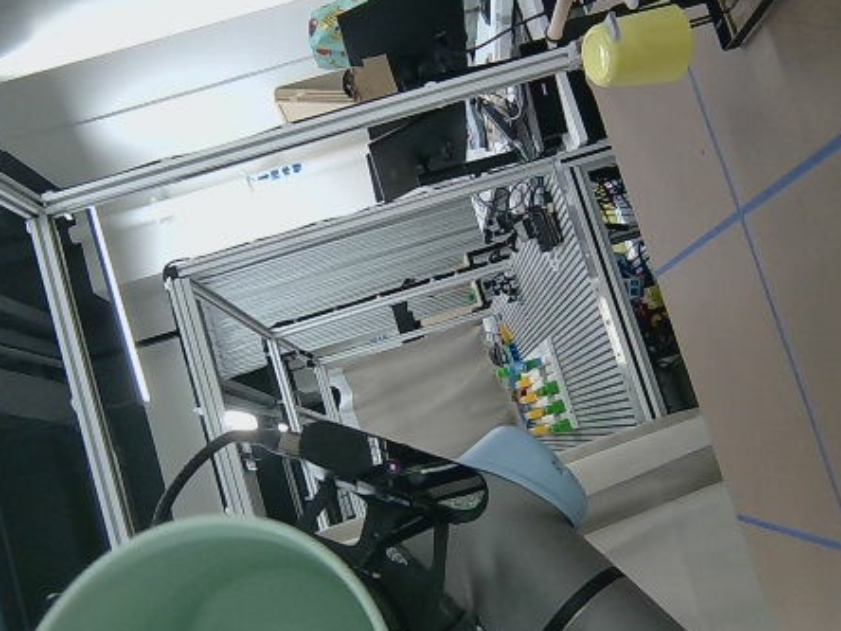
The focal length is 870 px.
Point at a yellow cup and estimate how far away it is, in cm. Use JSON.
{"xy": [644, 46], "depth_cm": 81.2}
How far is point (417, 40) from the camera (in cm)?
223.7
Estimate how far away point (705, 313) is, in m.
1.24
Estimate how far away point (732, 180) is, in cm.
101.2
